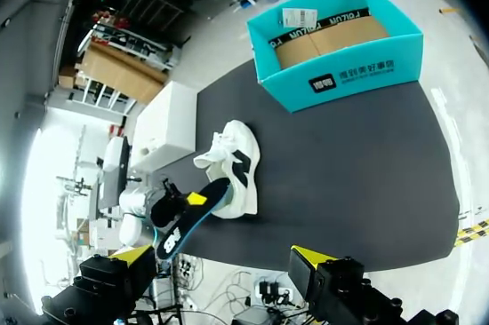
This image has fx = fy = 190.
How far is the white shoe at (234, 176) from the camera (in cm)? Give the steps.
Real size ≈ 23.7 cm
Opposite edges: (218, 133), (248, 213)
Apparent size = √((248 − 218)² + (213 − 133)²) = 85 px
Depth = focal length × real size ÷ apparent size = 190 × 23.7 ÷ 85 = 53.0 cm
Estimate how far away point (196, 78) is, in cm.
247.2
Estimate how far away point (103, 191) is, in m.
2.065
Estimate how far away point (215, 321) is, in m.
1.490
